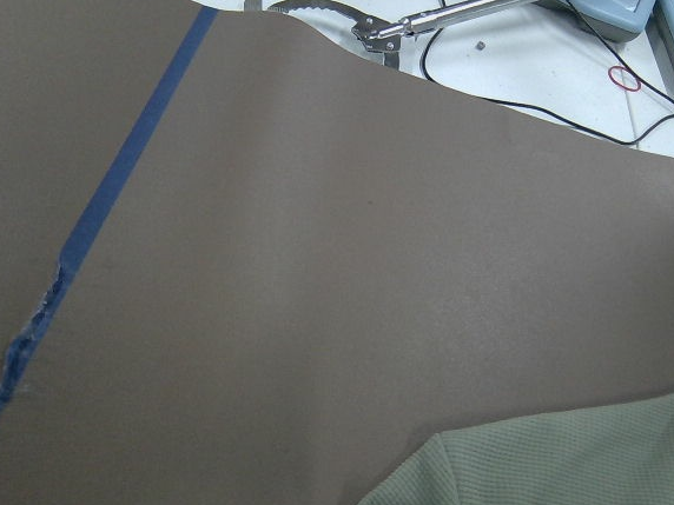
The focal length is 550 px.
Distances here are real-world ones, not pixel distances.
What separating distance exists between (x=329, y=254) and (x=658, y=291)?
19.0 centimetres

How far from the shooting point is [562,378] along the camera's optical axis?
0.256 m

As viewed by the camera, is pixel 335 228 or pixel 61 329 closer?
pixel 61 329

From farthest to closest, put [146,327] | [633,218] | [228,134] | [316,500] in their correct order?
[633,218] > [228,134] > [146,327] > [316,500]

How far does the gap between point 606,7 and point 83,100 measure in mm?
607

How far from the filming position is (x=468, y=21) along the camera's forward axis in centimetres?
60.8

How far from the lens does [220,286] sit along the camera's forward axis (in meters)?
0.239

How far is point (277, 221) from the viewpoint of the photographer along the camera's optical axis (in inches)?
10.49

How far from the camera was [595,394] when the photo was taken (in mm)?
256

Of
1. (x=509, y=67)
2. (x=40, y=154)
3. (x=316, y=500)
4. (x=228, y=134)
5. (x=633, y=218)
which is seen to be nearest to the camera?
(x=316, y=500)

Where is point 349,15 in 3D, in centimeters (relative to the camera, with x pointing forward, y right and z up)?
(53.7, 1.2, 22.9)

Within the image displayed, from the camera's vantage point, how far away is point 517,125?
0.357 meters

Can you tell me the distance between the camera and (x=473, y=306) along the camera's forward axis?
0.875 feet

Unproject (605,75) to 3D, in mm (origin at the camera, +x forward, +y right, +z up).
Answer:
(616, 302, 199)

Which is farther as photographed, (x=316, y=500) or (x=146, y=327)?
(x=146, y=327)

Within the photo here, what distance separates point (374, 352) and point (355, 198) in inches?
3.43

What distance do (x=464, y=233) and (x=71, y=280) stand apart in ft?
0.624

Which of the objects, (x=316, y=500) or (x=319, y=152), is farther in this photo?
(x=319, y=152)

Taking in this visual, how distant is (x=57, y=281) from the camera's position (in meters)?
0.223

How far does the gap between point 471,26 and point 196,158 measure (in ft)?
1.454

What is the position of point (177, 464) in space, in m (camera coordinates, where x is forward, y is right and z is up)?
(0.195, -0.057, -0.076)

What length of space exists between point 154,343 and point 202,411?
3.4 centimetres

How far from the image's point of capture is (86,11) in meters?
0.315
